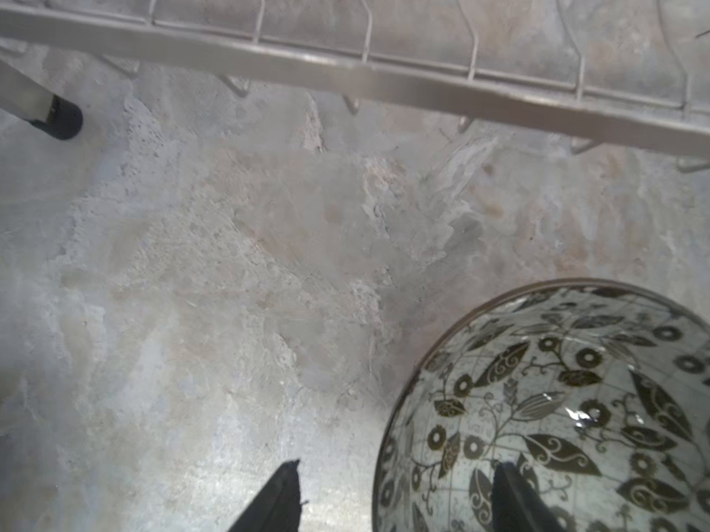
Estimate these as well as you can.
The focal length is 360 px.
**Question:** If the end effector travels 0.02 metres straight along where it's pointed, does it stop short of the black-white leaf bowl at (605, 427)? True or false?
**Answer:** true

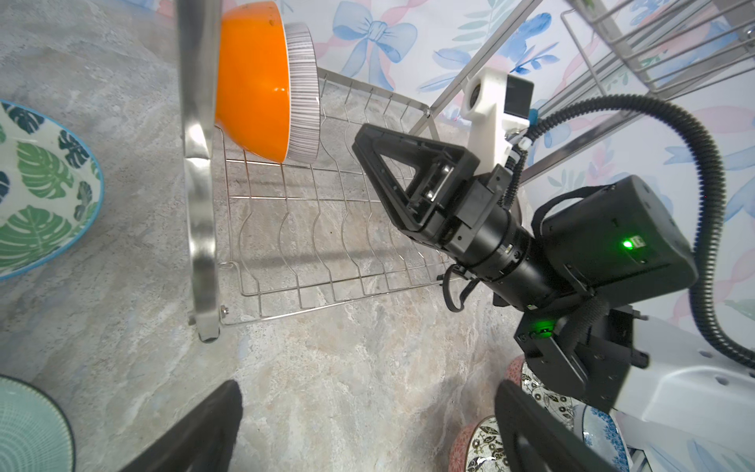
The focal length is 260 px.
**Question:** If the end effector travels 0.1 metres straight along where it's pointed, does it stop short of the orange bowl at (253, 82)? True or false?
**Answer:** true

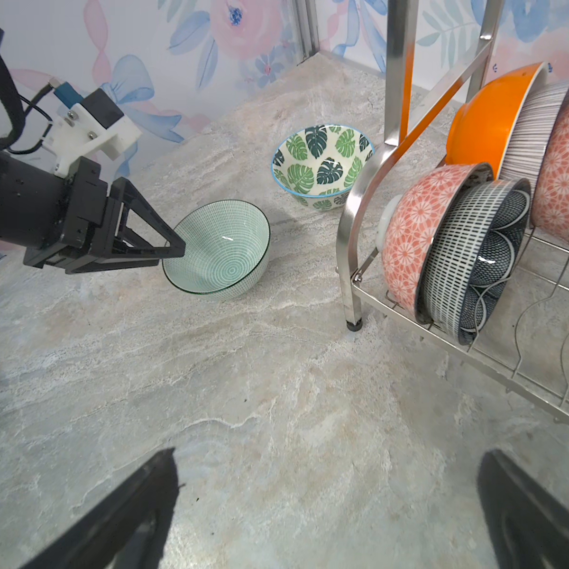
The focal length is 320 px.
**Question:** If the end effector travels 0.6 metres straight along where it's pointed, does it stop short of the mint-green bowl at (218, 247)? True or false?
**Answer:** false

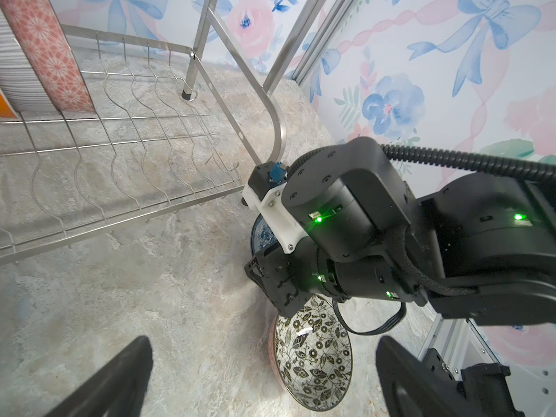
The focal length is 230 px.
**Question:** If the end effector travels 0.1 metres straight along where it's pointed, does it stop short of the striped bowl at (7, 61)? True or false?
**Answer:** true

